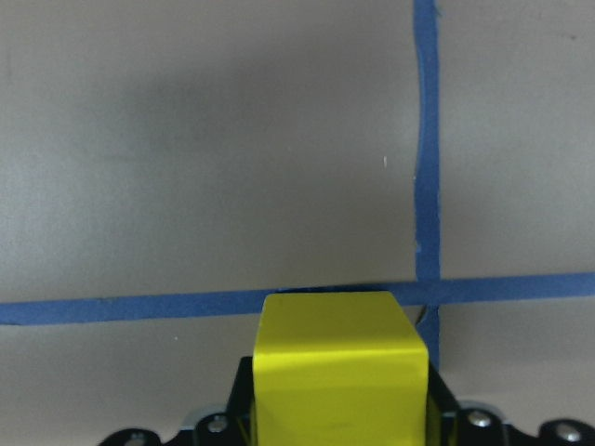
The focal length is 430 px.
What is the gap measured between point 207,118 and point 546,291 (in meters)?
0.150

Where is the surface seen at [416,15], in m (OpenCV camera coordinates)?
(0.042, -0.076, 0.157)

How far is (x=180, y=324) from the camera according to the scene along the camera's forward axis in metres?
0.175

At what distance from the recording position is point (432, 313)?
0.174 metres

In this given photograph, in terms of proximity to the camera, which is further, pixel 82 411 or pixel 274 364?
pixel 82 411

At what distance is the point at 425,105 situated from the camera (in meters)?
0.162

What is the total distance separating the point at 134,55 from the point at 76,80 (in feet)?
0.078

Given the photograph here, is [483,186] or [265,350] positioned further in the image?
[483,186]

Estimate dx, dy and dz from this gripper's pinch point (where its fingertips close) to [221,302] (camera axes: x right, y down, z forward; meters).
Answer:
(-0.044, -0.026, 0.013)

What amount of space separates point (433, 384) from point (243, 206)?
9.1cm

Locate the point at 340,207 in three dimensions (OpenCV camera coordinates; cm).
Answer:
(1.6, -0.7, 16.8)

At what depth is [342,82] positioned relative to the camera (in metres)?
0.161

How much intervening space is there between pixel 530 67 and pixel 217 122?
119 mm

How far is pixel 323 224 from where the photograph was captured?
0.169 m

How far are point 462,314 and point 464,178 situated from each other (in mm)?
55

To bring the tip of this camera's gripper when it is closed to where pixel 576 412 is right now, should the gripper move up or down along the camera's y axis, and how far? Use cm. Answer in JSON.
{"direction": "down", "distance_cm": 2.2}

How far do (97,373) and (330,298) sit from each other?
10.2cm

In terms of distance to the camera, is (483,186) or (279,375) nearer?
(279,375)

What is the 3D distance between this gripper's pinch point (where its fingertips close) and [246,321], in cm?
4.1

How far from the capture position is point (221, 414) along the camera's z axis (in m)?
0.115

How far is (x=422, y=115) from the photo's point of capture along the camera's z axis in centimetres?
16.3

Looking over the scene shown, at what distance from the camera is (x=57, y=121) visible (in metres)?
0.162

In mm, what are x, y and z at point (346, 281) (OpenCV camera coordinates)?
(18, 23, 172)

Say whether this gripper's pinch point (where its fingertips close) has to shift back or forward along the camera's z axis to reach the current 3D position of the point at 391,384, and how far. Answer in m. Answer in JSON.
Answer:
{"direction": "back", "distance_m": 0.038}

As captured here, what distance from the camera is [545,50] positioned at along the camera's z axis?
0.522 feet
